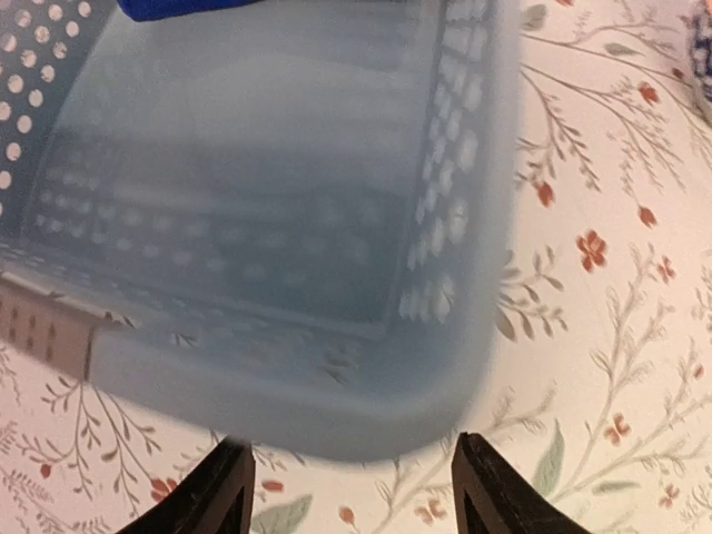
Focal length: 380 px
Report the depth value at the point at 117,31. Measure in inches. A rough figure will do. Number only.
6
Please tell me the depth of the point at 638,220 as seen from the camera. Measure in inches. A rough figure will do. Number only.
5
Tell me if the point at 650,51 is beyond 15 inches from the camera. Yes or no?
no
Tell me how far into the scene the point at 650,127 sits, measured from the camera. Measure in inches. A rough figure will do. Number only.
6
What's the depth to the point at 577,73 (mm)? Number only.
150
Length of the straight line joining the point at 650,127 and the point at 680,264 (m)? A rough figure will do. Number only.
0.07
